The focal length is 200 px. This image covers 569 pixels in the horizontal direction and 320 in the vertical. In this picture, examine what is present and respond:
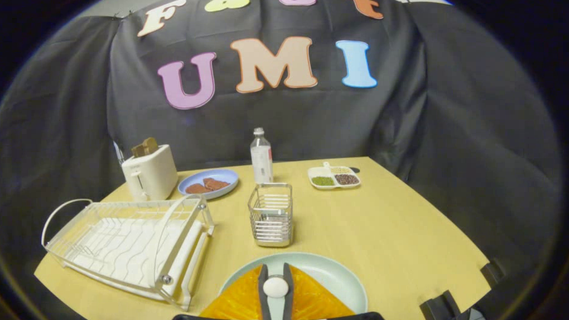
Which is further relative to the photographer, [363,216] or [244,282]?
[363,216]

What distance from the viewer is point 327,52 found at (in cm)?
77.9

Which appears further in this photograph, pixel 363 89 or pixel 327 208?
pixel 363 89

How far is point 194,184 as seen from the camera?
2.038 ft

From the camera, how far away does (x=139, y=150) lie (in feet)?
1.727

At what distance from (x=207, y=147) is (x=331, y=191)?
608 mm

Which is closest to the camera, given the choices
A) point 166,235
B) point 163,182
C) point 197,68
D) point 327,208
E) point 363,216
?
point 166,235

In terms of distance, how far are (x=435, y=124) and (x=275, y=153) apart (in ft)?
2.930

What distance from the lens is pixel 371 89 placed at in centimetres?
83.4

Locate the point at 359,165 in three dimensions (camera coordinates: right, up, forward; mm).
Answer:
(303, -19, 760)

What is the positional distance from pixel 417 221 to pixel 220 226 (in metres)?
0.491

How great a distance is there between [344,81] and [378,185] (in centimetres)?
56.3

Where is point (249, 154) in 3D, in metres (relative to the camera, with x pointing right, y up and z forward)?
(-0.159, 0.033, 0.903)

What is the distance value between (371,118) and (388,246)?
0.703 metres

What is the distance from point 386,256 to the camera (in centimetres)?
29.9

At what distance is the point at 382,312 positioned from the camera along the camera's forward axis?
18.0cm

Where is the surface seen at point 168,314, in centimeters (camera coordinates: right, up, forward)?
(-19.5, -28.2, 18.1)

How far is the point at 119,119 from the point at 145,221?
75.4 cm

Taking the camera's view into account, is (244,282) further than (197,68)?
No

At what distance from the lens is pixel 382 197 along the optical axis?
1.702 feet

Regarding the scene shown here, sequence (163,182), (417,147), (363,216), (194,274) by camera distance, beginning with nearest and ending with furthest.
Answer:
(194,274), (363,216), (163,182), (417,147)

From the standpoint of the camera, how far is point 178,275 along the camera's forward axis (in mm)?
246

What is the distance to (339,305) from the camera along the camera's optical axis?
2.83 inches
